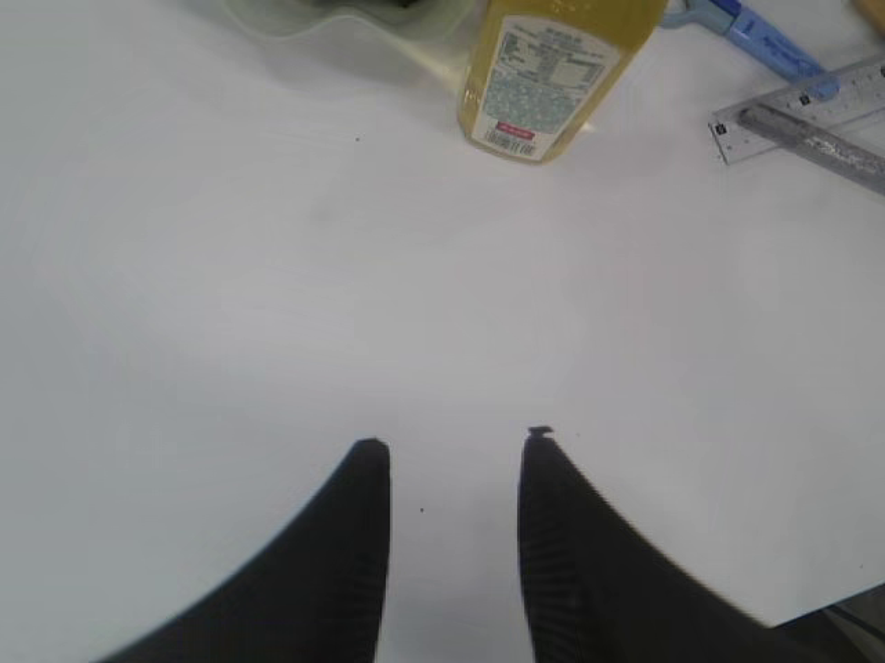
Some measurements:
- Can you tell how far the blue scissors at 757,44 is from the camera? [millimetres] Roughly is fine. Spell it out.
- three hundred sixty-three millimetres
- What is the full left/right, up/down, forward/back move of the jaws toward the yellow bottle at 548,58? [millimetres] Roughly is fine. Spell it out.
- right: thirty-five millimetres; up: sixty-nine millimetres; forward: one hundred sixty-two millimetres
- Along the gripper's forward direction, how far do the fingertips have left to the ruler at 859,104? [millimetres] Roughly is fine. Spell it out.
- two hundred eighty-eight millimetres
- how far sideways is the blue scissors at 757,44 from the tool tip
[millimetres] Roughly is fine. Spell it out.
- right: one hundred sixty-two millimetres
